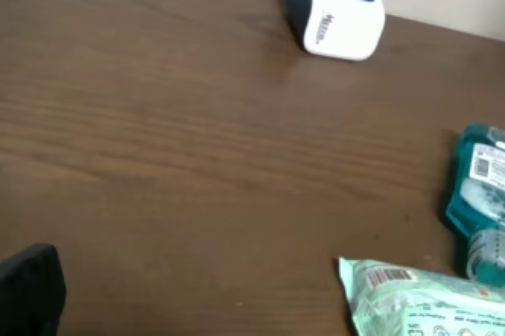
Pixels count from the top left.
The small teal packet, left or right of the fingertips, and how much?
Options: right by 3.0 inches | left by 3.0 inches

right by 3.0 inches

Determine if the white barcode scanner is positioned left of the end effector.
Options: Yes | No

No

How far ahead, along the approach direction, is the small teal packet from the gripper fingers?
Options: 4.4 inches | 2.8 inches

4.4 inches

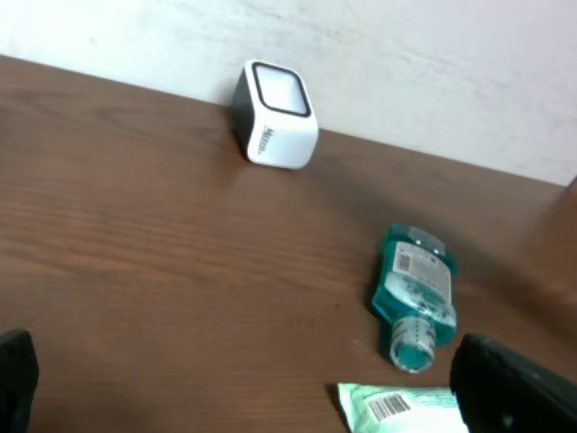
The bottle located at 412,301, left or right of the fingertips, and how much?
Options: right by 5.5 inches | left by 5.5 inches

right by 5.5 inches

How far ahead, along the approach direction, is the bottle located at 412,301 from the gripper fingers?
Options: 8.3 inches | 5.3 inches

8.3 inches

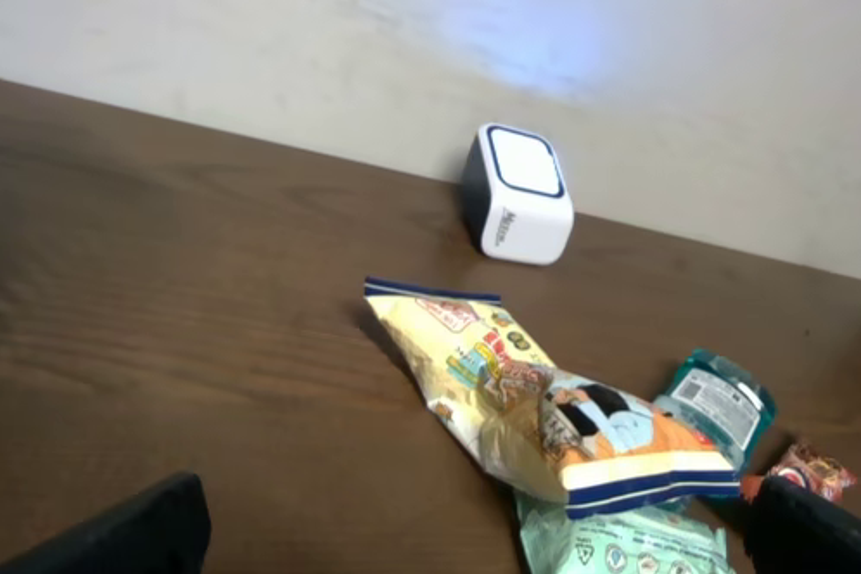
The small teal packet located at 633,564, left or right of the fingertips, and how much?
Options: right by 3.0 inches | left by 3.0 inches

right by 3.0 inches

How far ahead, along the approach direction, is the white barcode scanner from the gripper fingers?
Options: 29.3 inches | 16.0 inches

16.0 inches

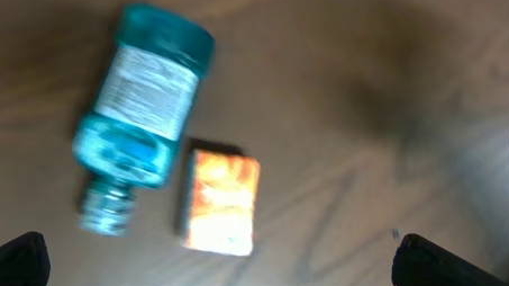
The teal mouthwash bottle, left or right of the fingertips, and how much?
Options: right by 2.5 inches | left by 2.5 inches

left by 2.5 inches

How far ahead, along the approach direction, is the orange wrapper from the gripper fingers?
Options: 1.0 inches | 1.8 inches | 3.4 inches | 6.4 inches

6.4 inches

